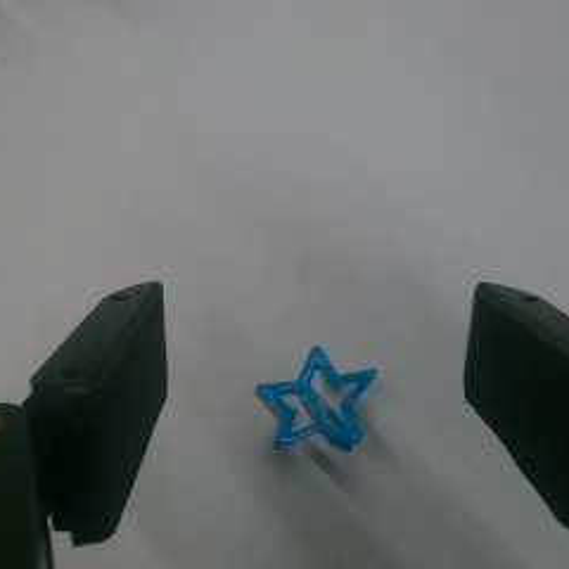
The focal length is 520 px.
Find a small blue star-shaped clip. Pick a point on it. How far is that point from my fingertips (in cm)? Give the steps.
Where the fingertips would meet: at (303, 314), depth ~ 11.2 cm
Small blue star-shaped clip: at (337, 425), depth ~ 13.1 cm
Forward = object depth - fingertip depth = 13.1 - 11.2 = 1.9 cm
Right of the fingertips ~ 1.0 cm
Down from the fingertips ~ 2.9 cm
Distance = sqrt(forward**2 + right**2 + down**2) = sqrt(1.9**2 + 1.0**2 + 2.9**2) = 3.6 cm
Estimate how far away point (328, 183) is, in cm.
16.9
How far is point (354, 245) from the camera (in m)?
0.158
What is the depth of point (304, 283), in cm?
15.2
